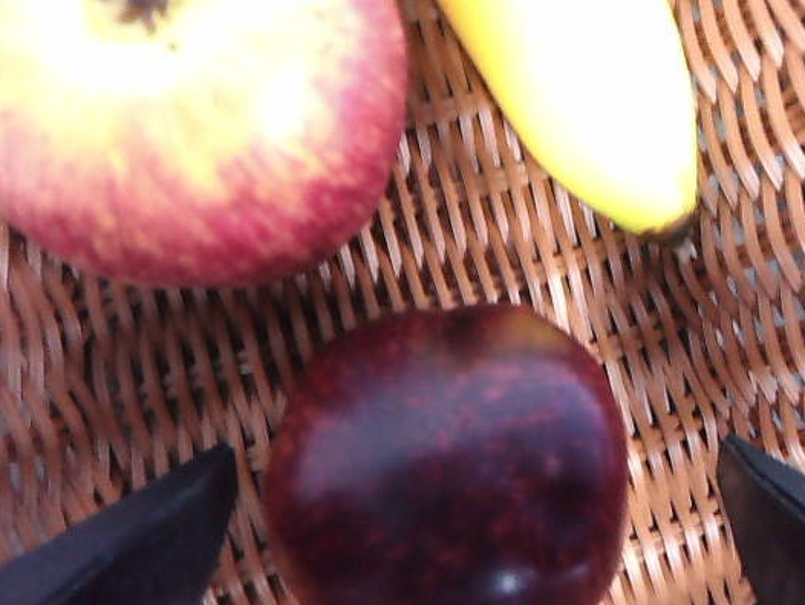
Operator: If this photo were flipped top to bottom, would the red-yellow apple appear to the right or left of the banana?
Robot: left
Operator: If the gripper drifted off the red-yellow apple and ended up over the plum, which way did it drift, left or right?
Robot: right
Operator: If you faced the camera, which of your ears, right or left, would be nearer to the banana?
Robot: left
